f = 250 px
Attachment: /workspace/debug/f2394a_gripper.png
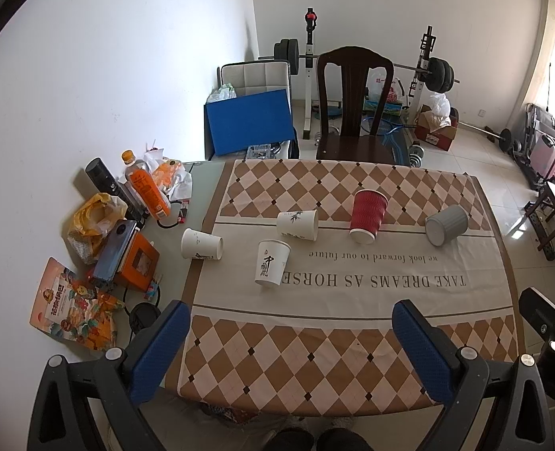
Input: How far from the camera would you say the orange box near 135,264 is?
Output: ~49.3 cm
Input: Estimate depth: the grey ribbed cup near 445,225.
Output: ~48.4 cm
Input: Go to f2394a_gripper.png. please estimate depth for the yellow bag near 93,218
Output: ~47.0 cm
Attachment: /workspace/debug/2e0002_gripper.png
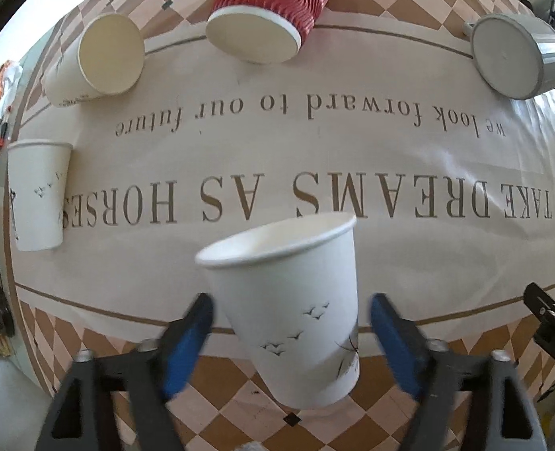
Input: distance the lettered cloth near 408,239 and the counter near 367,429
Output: ~16.9 cm
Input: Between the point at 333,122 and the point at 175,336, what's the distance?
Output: ~14.4 cm
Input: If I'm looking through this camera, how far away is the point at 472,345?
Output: ~13.6 cm
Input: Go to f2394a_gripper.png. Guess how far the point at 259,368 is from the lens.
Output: ~42.3 cm
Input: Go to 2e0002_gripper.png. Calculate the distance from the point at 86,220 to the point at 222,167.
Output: ~13.3 cm
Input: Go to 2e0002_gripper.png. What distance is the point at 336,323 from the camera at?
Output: ~8.1 cm
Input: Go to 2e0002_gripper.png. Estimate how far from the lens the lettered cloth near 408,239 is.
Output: ~14.1 cm
